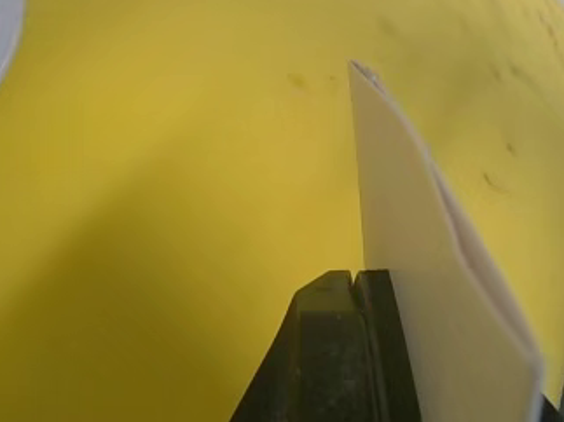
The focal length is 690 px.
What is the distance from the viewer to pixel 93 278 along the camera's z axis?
0.135 metres

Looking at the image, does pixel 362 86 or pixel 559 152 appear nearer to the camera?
pixel 362 86

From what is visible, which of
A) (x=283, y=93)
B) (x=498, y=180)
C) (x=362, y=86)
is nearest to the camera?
(x=362, y=86)

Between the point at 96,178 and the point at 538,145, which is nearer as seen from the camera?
the point at 96,178

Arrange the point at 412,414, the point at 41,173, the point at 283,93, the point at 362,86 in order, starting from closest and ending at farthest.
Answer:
the point at 412,414, the point at 362,86, the point at 41,173, the point at 283,93

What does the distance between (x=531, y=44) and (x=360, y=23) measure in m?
0.138

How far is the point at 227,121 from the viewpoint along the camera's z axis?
7.22 inches

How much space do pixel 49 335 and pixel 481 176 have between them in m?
0.177

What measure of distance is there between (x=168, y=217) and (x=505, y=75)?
209 millimetres

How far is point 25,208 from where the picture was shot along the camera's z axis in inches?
5.34

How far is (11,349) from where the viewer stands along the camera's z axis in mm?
119

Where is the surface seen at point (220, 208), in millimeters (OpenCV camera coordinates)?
(-15, -1, 168)

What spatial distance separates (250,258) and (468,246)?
0.348 ft

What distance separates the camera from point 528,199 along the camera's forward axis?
26.8cm

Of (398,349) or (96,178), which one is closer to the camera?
(398,349)

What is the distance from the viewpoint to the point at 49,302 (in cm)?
12.7

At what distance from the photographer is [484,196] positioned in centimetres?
24.8

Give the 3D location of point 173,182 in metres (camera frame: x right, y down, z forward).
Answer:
(-0.025, -0.007, 0.162)

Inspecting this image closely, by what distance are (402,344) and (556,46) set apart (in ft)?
1.137

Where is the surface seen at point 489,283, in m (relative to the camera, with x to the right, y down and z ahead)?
(0.018, 0.006, 0.060)

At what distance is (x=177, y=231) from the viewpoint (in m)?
0.156

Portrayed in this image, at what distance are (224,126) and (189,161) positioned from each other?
1.8cm

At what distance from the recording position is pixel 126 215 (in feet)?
0.488
